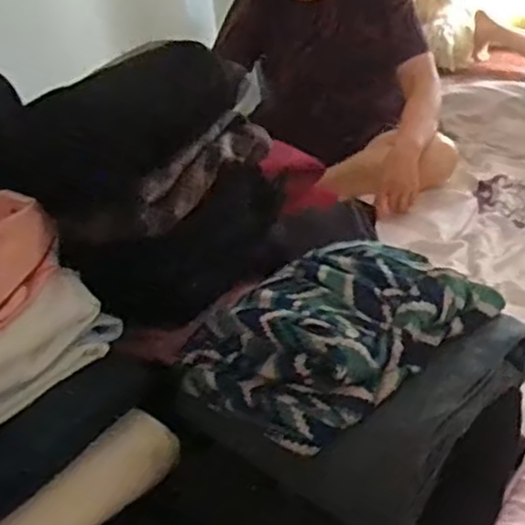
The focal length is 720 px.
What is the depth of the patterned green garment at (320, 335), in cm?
67.1
